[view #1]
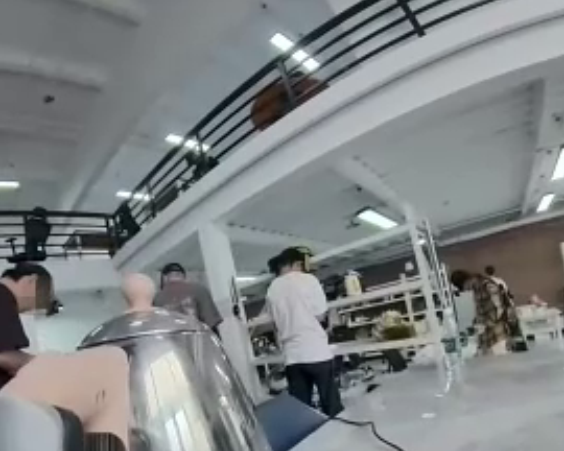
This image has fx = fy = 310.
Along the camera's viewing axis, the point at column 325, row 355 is 1.91 metres out.
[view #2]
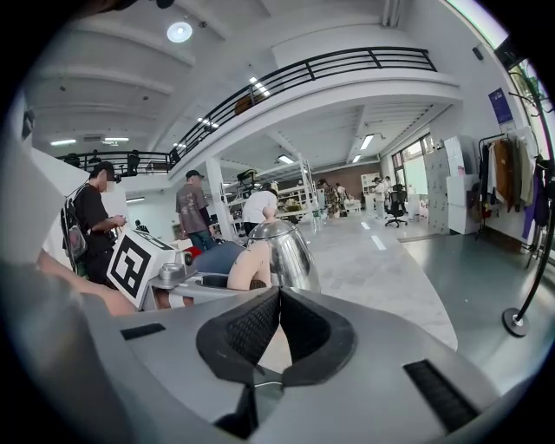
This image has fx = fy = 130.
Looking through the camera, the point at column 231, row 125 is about 2.14 metres away.
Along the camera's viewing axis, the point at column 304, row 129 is 2.76 metres out.
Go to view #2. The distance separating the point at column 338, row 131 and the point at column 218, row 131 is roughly 2.96 metres.
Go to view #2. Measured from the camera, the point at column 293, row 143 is 3.45 metres away.
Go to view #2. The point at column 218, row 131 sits 2.28 metres from the camera.
